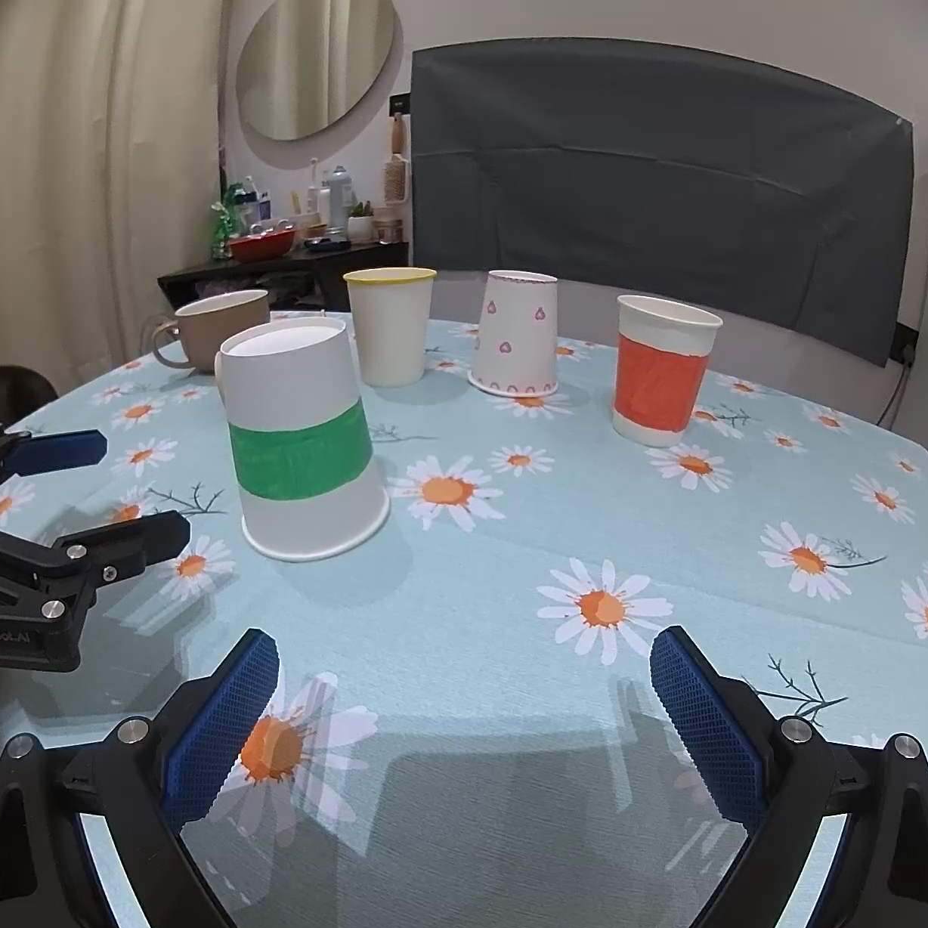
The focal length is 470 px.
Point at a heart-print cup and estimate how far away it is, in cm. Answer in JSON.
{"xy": [516, 333], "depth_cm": 32.5}
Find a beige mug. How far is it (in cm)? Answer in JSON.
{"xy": [218, 329], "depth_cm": 37.0}
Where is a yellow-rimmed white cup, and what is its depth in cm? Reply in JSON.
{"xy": [391, 326], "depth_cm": 33.0}
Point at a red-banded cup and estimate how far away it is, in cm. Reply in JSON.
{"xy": [663, 371], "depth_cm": 25.7}
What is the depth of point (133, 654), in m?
0.15
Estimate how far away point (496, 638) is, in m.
0.17
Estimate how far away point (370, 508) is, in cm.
20.9
